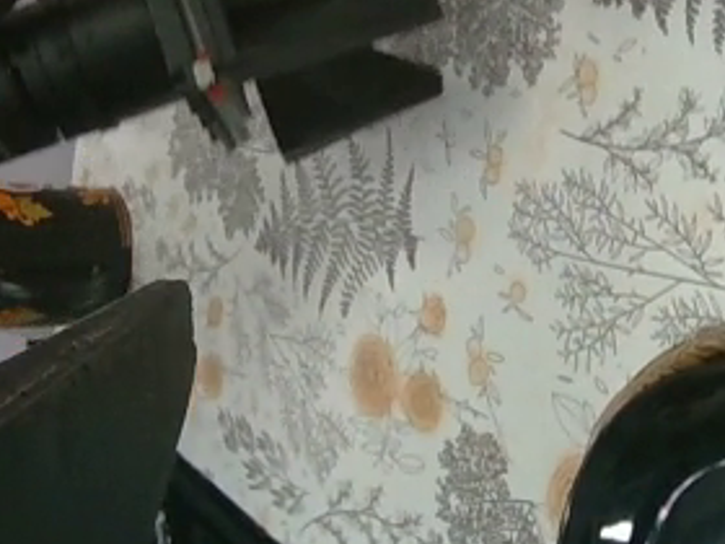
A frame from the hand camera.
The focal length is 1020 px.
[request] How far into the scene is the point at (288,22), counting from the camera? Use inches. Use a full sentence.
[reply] From where the picture was taken, the point at (288,22) is about 14.3 inches away.
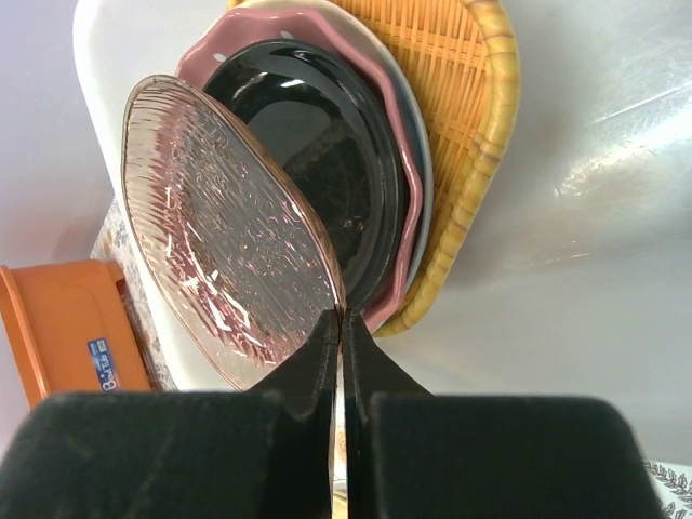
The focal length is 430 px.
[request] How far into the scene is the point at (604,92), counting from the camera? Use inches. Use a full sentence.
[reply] From where the picture was taken, the point at (604,92) is about 7.9 inches away.
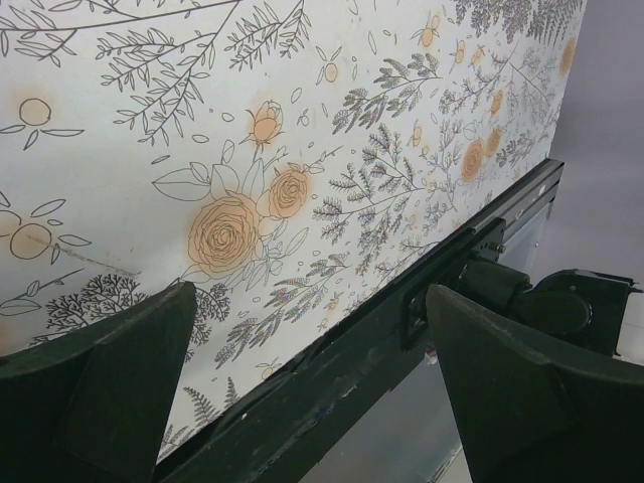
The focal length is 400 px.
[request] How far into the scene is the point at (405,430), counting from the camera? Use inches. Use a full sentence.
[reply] From where the picture was taken, the point at (405,430) is about 19.1 inches away.
